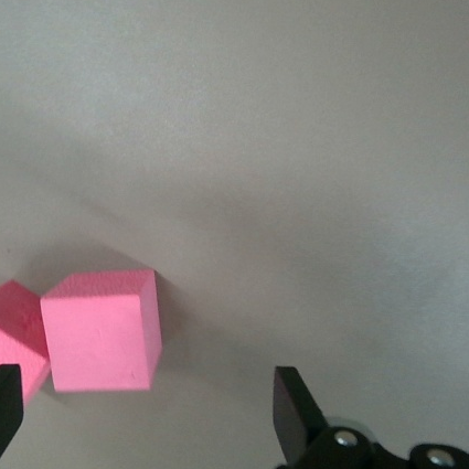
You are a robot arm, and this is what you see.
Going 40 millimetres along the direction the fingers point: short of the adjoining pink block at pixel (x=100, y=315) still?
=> Yes.
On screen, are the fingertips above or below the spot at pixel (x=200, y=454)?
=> Above.
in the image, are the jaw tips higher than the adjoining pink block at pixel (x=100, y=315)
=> No.
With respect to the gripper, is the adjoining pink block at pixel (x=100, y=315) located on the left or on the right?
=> Left.
